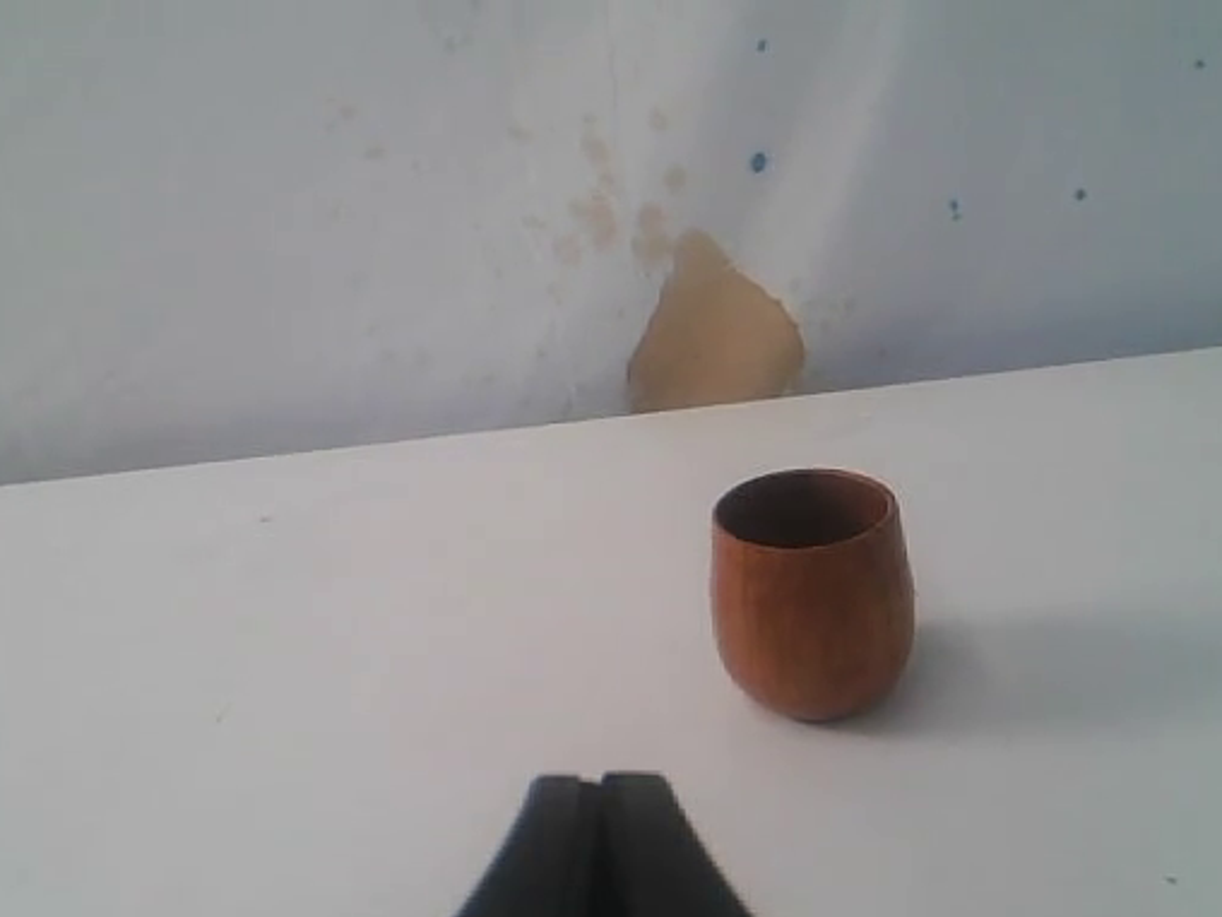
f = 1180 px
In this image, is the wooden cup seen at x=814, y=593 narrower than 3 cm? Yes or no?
no

